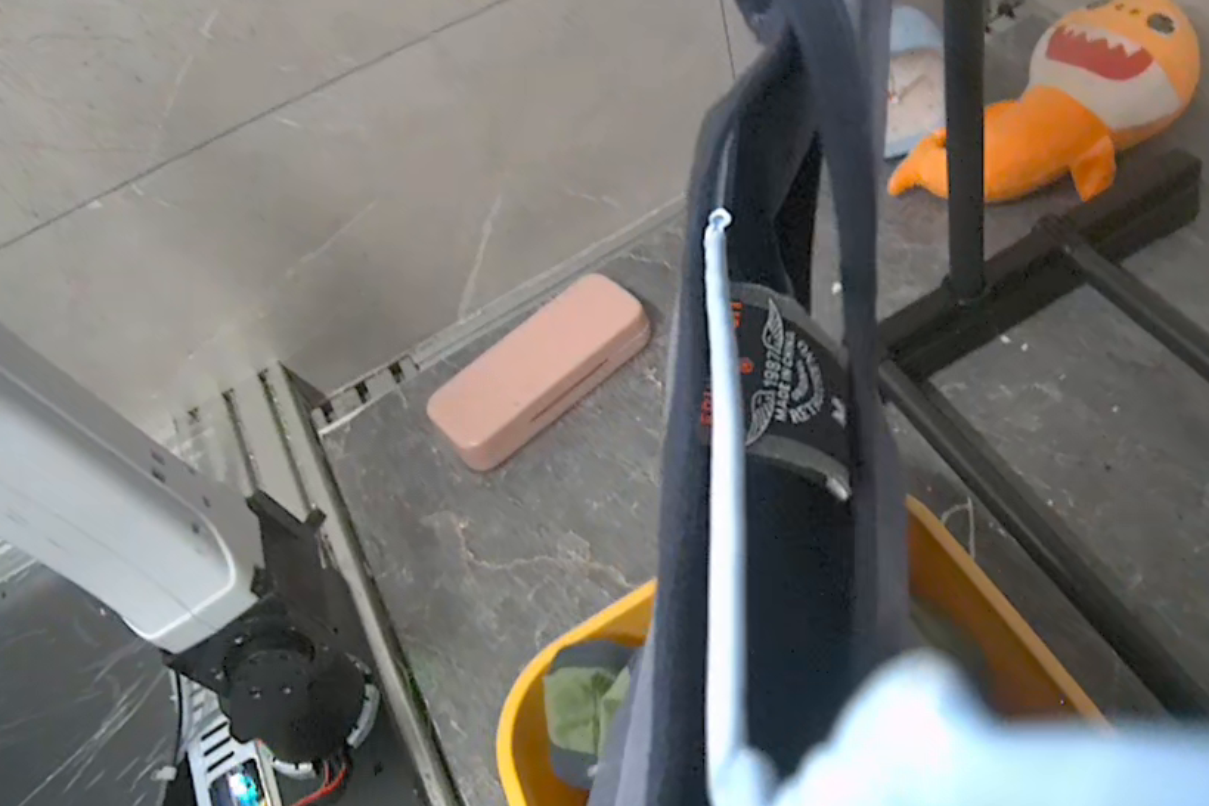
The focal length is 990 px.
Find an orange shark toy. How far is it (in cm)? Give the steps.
Location: (1113, 62)
Opposite edges: (1034, 53), (1128, 147)
Span in pixels = sqrt((1128 - 1034)^2 + (147 - 53)^2) = 133 px
Real span ≈ 9.5 cm
Depth = focal length * real span / span in pixels = 990 * 9.5 / 133 = 70.7 cm
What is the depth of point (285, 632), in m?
0.478
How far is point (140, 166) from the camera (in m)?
0.664
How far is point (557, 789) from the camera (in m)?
0.486
